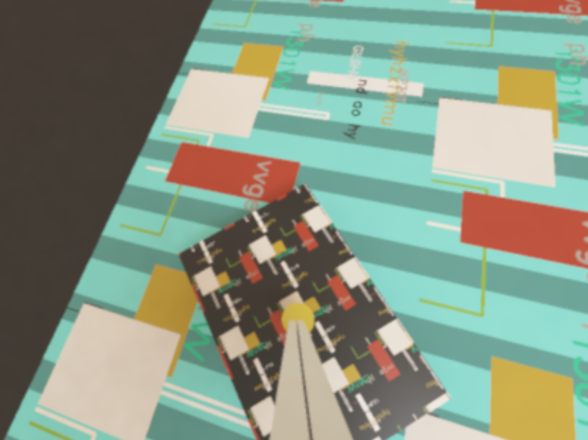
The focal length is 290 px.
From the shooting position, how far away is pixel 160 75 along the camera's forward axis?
139.3 cm

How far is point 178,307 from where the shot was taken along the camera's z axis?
0.244 metres

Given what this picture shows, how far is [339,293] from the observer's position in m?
0.220

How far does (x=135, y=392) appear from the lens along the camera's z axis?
225 mm

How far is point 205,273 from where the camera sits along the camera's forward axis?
0.753 feet

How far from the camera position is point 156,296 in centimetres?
24.8

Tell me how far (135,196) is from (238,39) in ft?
0.732

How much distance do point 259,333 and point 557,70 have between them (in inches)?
14.55

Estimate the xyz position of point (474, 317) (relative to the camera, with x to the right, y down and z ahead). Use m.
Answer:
(0.132, 0.072, 0.232)

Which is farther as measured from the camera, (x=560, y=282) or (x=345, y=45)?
(x=345, y=45)

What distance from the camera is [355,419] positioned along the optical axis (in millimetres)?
195

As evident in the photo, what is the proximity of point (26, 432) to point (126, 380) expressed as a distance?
0.084m

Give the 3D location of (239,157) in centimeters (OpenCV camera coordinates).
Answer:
(-5.6, -6.2, 28.8)

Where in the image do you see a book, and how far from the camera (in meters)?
[344, 307], 0.217 meters

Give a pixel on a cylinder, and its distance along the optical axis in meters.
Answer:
(298,313), 0.193 meters

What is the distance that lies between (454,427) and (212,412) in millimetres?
168

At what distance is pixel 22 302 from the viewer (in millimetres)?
1058
